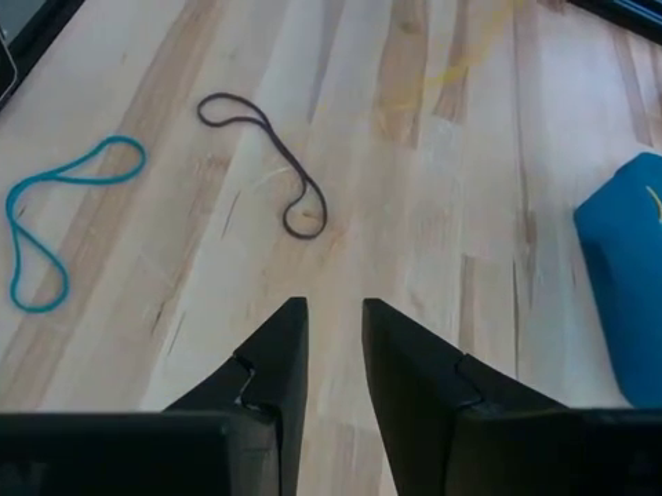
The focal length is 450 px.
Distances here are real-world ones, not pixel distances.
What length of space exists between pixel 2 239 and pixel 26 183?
3.6cm

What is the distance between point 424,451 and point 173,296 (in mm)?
203

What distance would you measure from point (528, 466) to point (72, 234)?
25.7 cm

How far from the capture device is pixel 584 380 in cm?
32.2

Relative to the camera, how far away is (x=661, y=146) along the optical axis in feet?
1.60

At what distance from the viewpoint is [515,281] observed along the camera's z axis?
34.0 centimetres

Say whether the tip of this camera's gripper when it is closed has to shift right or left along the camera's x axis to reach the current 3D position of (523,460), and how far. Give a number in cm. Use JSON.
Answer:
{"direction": "right", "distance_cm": 1.7}

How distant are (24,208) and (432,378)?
255 mm

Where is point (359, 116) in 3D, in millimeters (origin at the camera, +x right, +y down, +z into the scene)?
(22, -105, 358)

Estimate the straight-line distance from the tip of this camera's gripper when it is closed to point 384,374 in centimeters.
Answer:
2.1

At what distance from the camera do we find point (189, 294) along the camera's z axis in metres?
0.25

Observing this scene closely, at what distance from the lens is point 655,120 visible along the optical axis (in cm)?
50.7

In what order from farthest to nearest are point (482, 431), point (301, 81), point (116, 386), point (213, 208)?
1. point (301, 81)
2. point (213, 208)
3. point (116, 386)
4. point (482, 431)

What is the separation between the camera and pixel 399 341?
8.4 cm

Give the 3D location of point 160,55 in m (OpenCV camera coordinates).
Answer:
(-0.124, -0.140, 0.317)

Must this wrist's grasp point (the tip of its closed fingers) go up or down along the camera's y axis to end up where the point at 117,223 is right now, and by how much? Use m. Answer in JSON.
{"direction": "up", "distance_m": 0.032}

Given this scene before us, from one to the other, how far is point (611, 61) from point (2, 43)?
0.60 meters

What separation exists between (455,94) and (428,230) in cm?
15.4

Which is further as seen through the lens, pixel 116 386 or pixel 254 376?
pixel 116 386

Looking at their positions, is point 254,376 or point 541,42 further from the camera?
point 541,42

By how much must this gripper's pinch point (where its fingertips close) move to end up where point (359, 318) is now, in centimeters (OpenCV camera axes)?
(1.4, 2.6, 17.3)

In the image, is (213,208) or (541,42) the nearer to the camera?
(213,208)

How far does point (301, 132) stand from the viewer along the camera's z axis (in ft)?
1.08

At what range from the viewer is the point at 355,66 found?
382 mm

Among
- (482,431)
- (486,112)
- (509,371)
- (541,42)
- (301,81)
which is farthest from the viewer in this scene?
(541,42)

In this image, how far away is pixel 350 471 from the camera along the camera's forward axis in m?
0.24

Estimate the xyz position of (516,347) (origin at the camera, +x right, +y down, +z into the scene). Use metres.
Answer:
(0.126, 0.068, 0.314)
